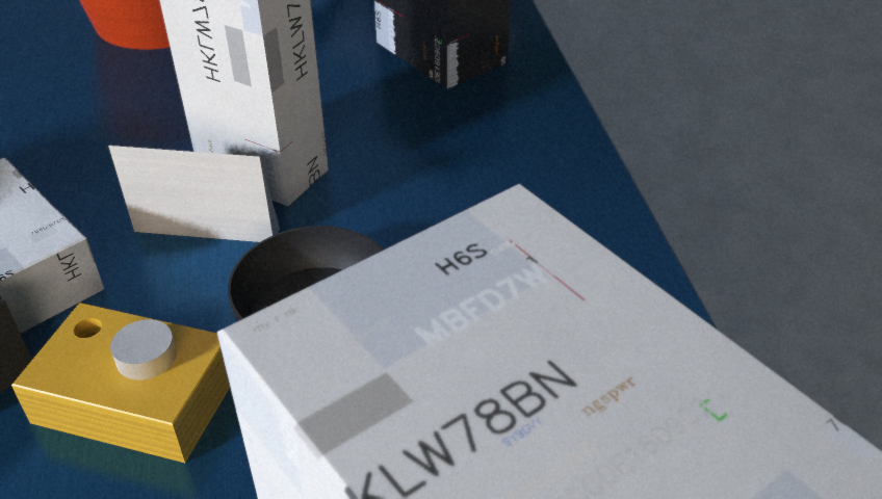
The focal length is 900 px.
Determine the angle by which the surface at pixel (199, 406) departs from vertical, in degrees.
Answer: 0
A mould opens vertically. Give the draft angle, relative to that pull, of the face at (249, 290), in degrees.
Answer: 25
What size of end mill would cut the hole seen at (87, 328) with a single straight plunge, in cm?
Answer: 1
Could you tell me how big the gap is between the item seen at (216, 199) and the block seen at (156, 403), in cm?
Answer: 7
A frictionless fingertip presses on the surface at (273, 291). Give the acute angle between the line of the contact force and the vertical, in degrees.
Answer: 0
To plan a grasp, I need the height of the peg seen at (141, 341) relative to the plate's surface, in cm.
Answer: 1
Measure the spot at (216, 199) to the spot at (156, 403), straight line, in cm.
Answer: 12
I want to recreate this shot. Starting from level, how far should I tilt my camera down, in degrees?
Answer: 42
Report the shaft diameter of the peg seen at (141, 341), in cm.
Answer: 2
